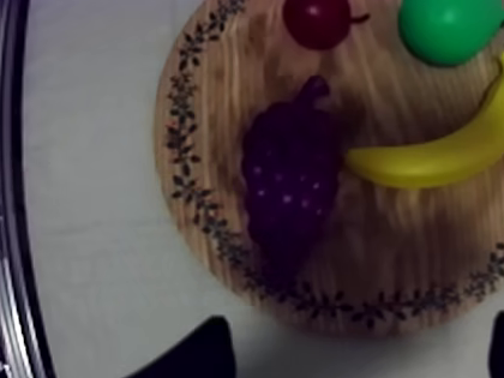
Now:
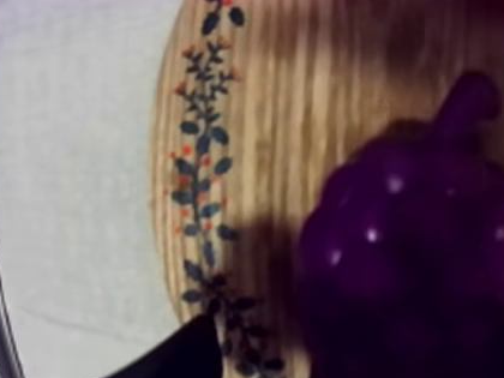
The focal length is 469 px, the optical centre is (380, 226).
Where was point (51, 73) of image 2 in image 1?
[82, 96]
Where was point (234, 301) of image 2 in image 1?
[200, 192]
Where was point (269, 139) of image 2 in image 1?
[214, 115]
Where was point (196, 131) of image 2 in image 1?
[178, 113]
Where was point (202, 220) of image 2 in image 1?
[182, 154]
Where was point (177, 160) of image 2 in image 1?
[169, 128]
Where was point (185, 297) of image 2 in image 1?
[174, 195]
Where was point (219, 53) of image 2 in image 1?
[188, 78]
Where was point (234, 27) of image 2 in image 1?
[195, 66]
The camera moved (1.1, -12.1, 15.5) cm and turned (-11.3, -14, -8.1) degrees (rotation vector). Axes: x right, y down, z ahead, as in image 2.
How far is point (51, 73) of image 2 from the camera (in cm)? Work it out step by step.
In image 1: (82, 96)
Lens distortion: too large to triangulate
Depth ≈ 16.2 cm
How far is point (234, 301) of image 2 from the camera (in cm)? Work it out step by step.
In image 1: (200, 192)
Lens distortion: too large to triangulate
Depth ≈ 15.5 cm
